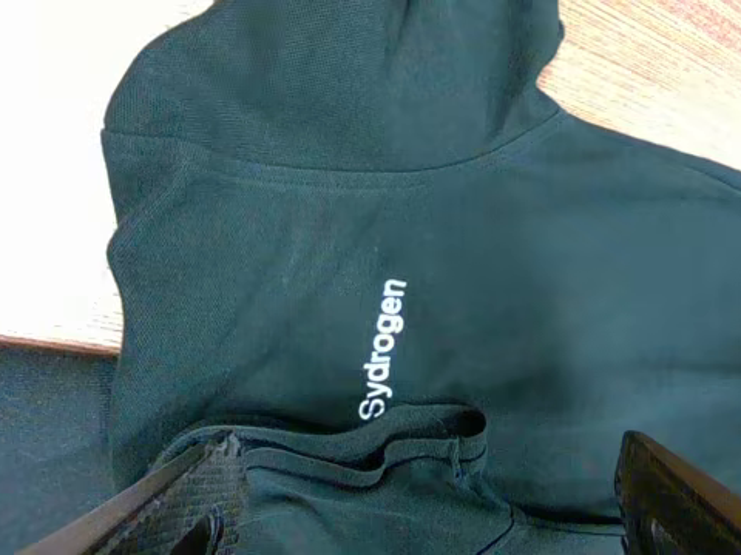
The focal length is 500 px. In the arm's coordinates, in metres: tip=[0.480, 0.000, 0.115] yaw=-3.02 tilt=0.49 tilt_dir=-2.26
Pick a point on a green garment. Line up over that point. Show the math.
Green garment: at (400, 244)
Going straight down, the gripper lands at: (325, 325)
Offset right in the image ≈ 0.033 m
Offset up in the image ≈ 0.033 m
Image right, in the arm's axes = (cos(yaw), sin(yaw)) = (cos(-3.02), sin(-3.02)) = (-0.993, -0.121)
Image up, in the arm's axes = (-sin(yaw), cos(yaw)) = (0.121, -0.993)
Move = offset right * image right + offset up * image up = 0.033 * (-0.993, -0.121) + 0.033 * (0.121, -0.993) = (-0.029, -0.037) m
New position = tip + move = (0.480, 0.000) + (-0.029, -0.037) = (0.451, -0.037) m
Distance to move = sqrt((-0.029)^2 + (-0.037)^2) = 0.047 m
Already lined up (within 0.02 m)? 0.047 >= 0.02, so no
